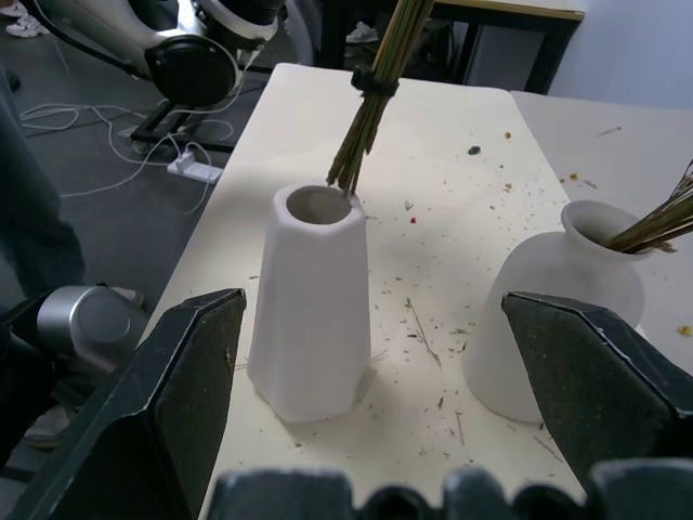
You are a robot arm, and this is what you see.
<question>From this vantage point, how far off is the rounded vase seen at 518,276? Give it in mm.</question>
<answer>Around 234mm</answer>
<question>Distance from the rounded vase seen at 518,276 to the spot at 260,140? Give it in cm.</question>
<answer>Around 36.9cm</answer>
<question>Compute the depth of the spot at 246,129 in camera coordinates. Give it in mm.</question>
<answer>Around 526mm</answer>
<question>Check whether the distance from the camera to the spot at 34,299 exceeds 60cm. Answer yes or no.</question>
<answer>No</answer>
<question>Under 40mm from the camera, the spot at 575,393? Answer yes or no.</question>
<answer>No</answer>
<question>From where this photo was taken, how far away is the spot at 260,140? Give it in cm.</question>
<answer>Around 50.9cm</answer>
